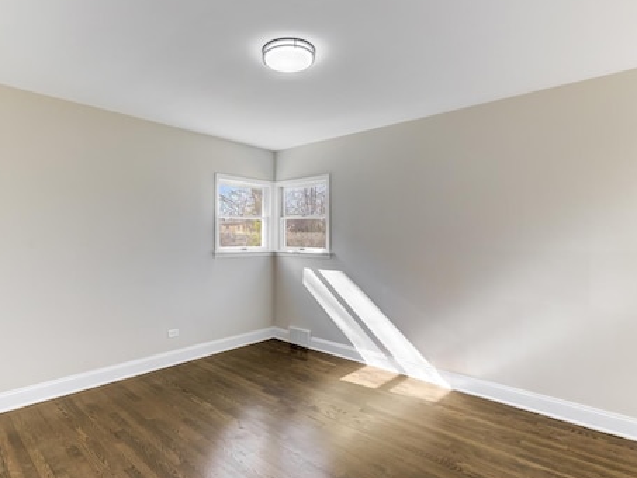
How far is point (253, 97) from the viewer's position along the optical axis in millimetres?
3160

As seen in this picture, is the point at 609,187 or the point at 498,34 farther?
the point at 609,187

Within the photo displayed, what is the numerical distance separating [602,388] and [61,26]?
14.2 ft

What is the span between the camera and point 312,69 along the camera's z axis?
266 cm

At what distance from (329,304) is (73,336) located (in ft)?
8.77

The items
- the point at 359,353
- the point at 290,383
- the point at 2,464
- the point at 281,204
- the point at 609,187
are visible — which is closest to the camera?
the point at 2,464

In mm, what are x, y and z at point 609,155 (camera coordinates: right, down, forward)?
(2101, -611, 2856)

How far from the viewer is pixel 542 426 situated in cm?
290

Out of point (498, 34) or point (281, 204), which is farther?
point (281, 204)

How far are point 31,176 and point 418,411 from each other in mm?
3730

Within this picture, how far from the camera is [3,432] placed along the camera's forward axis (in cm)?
247

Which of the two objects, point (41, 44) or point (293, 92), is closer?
point (41, 44)

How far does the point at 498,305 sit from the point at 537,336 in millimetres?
359

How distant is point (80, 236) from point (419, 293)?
128 inches

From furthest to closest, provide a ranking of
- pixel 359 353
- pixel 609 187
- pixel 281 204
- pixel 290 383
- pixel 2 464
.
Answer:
1. pixel 281 204
2. pixel 359 353
3. pixel 290 383
4. pixel 609 187
5. pixel 2 464

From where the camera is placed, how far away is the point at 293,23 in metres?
2.06

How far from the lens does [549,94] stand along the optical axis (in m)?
3.08

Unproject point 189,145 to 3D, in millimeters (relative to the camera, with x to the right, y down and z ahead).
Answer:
(-1481, -1061, 4078)

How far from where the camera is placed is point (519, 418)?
3.02 meters

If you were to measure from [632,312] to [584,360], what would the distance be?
18.7 inches

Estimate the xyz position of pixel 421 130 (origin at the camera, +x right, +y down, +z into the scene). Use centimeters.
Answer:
(101, -109, 379)

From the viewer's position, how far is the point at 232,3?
1.87m

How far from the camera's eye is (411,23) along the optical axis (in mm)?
2102
